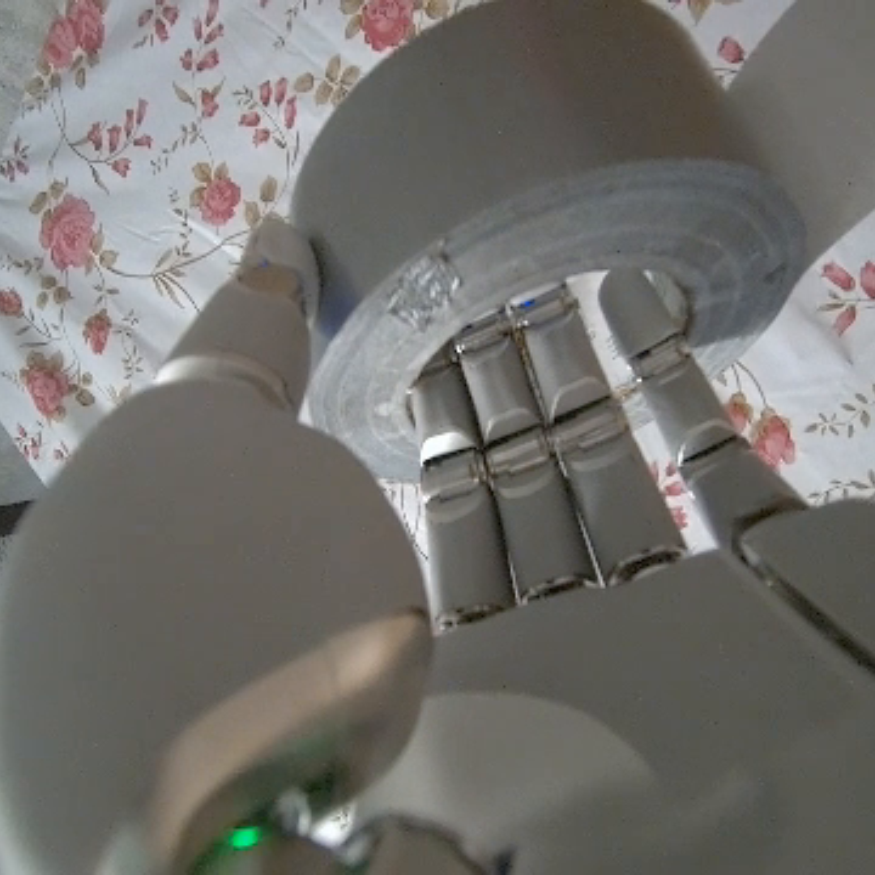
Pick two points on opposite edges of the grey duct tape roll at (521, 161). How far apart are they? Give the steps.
True size ≈ 8.0 cm
Edge pixels: (325, 285), (740, 139)
Size in pixels = √((740 - 325)² + (285 - 139)²) = 440 px
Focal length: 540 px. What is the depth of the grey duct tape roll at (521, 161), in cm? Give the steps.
Depth = focal length × true size / size in pixels = 540 × 8.0 / 440 = 9.8 cm
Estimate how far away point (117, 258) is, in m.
0.568
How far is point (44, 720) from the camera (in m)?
0.044
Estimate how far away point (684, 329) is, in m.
0.127
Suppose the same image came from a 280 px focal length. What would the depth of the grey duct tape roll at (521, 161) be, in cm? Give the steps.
Depth = focal length × true size / size in pixels = 280 × 8.0 / 440 = 5.1 cm
